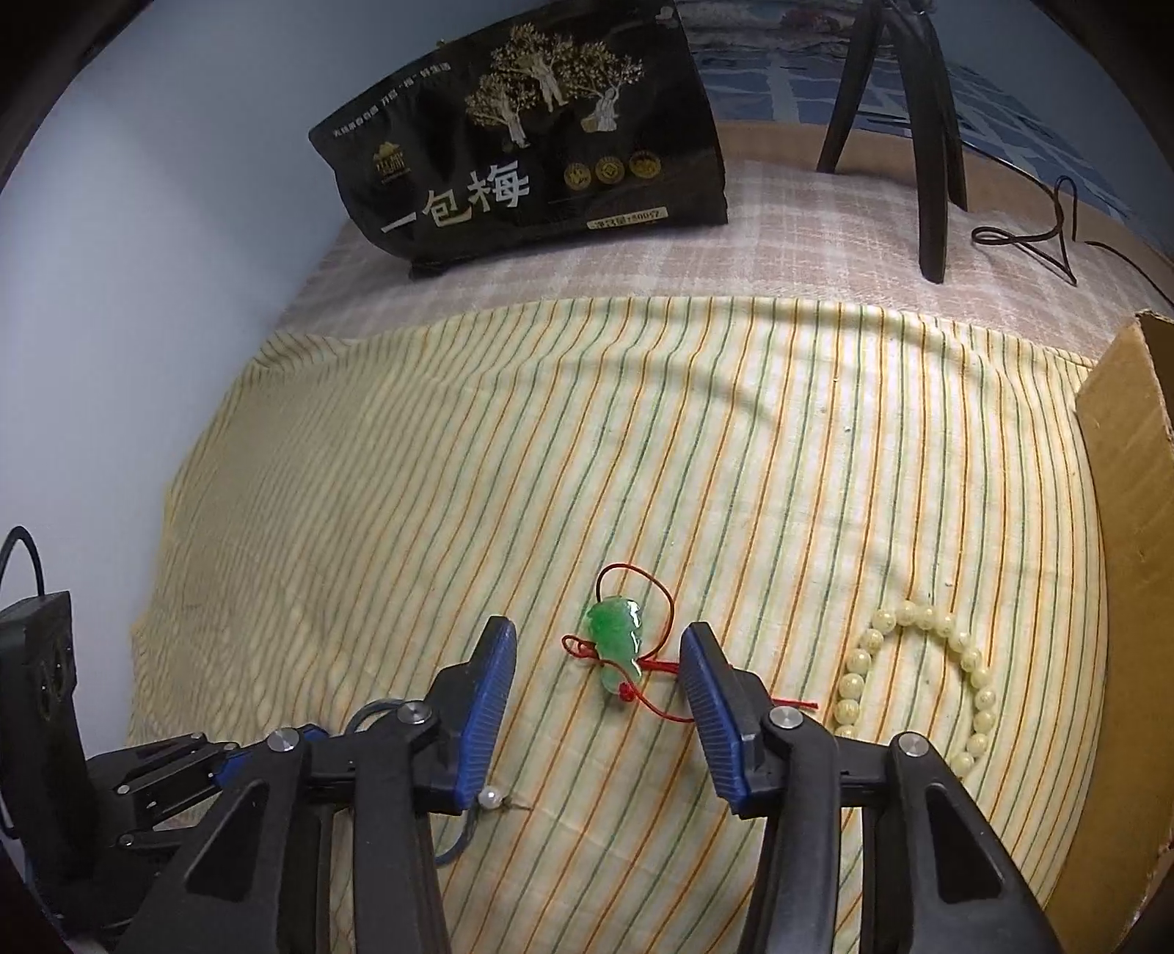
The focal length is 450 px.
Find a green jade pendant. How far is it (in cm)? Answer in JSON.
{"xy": [613, 621], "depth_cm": 13.8}
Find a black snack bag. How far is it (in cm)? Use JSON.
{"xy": [625, 147], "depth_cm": 17.8}
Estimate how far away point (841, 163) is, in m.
0.21
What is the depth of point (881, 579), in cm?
11.9
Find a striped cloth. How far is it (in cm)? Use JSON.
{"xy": [805, 465], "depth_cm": 14.1}
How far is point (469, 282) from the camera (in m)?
0.25
